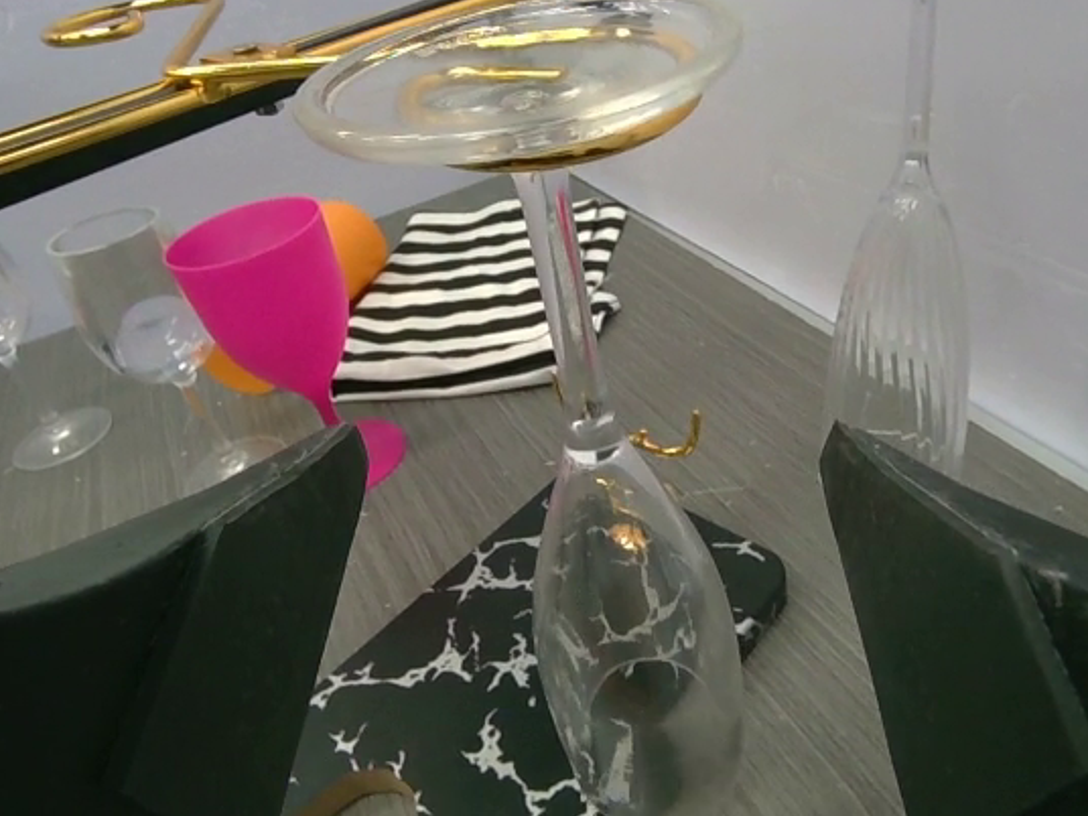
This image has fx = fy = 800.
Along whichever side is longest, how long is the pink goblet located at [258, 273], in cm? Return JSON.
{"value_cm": 11.3}
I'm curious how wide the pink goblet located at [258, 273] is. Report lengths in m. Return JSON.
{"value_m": 0.070}
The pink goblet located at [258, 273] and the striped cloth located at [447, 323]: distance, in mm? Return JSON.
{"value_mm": 227}
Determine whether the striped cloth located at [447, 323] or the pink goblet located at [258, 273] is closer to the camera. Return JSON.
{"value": "pink goblet"}
